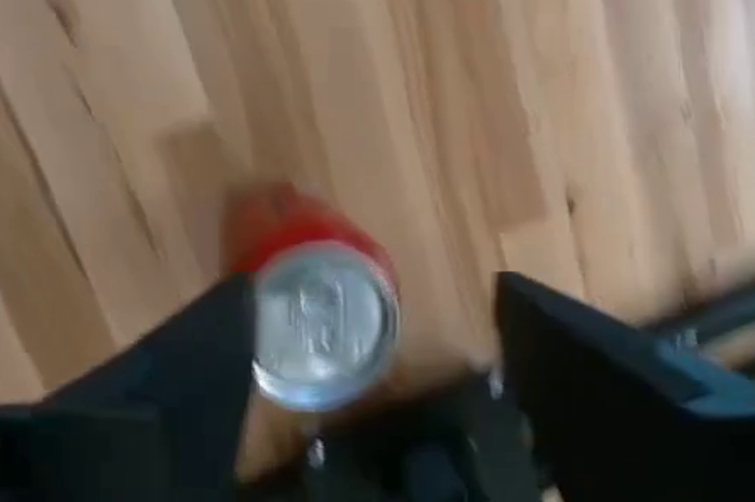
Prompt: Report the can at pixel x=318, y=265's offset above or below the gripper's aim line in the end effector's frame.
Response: down 1.0 inches

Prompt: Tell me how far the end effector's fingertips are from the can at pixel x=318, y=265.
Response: 2.6 inches

